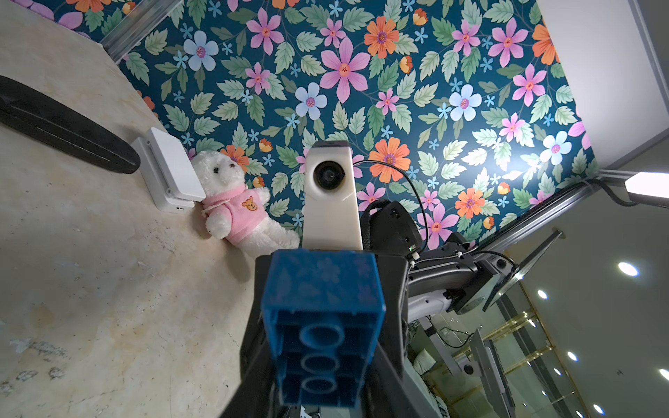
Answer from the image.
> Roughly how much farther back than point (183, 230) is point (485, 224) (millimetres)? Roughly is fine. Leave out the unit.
284
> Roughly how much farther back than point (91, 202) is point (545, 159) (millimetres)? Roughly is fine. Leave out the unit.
366
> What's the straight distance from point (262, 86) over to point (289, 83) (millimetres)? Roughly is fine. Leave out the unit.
74
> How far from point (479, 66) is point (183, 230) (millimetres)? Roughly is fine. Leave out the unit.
799
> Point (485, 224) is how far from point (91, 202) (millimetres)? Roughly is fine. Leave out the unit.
905
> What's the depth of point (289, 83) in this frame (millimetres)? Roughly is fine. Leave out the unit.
637
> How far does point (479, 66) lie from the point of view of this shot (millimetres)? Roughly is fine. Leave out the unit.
616
